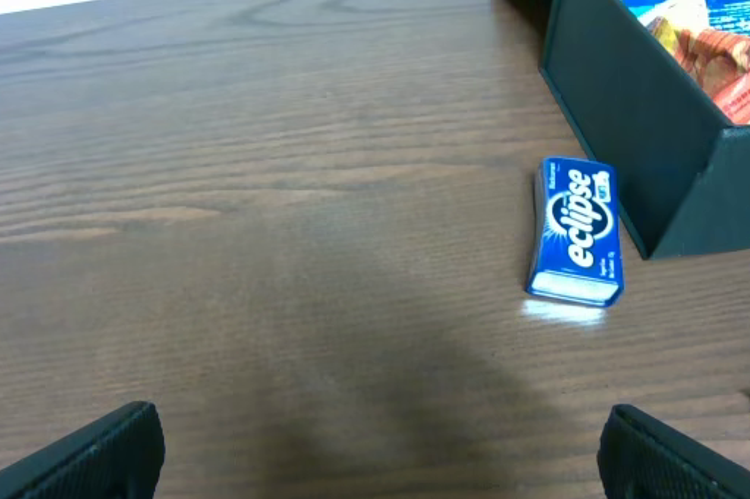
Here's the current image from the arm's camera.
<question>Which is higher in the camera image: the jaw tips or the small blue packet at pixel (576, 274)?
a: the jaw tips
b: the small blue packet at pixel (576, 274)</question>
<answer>b</answer>
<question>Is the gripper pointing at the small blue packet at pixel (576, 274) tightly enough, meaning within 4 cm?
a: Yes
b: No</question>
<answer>b</answer>
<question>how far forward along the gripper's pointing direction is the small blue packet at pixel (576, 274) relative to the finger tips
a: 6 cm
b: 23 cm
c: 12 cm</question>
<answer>c</answer>
